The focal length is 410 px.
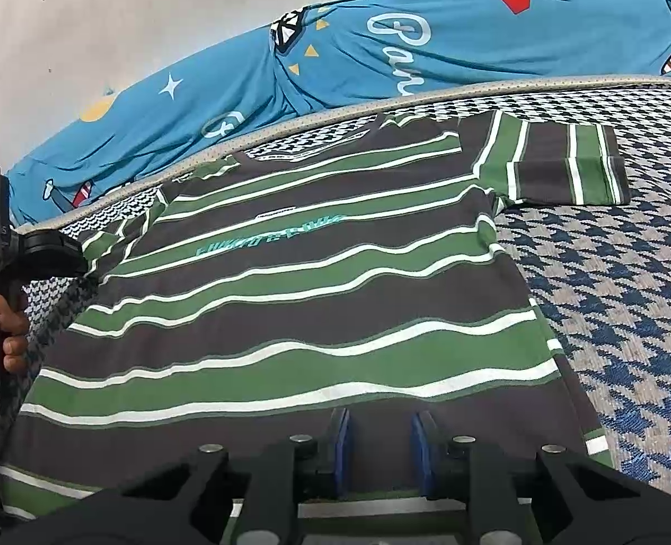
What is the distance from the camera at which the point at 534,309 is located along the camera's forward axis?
0.18 meters

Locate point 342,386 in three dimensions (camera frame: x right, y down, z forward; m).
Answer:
(0.003, 0.051, 0.179)

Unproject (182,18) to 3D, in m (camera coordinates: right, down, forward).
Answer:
(-0.272, -0.443, 0.580)

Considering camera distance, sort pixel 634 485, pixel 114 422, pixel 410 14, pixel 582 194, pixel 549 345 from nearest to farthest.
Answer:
pixel 634 485, pixel 549 345, pixel 114 422, pixel 582 194, pixel 410 14

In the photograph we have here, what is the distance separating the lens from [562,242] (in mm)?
219

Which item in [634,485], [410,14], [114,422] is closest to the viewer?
[634,485]

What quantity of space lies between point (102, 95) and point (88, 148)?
12.3cm

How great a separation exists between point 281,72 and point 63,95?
509 mm

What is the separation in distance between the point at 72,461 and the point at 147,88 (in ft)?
1.97

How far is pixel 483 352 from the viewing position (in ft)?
0.55

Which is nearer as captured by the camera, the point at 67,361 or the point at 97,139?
the point at 67,361

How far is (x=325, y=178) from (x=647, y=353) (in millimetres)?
302

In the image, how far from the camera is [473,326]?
0.18 m

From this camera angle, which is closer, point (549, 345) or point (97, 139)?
point (549, 345)

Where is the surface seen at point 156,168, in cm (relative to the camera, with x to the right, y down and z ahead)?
(-29.9, -17.7, 62.9)

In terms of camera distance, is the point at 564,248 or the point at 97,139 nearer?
the point at 564,248

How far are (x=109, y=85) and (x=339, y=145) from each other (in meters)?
0.55

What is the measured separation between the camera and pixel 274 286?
26.5 cm

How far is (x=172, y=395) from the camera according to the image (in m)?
0.21

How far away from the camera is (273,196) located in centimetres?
38.5

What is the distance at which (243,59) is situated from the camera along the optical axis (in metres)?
0.55

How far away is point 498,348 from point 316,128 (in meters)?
0.45

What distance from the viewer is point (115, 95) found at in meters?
0.63
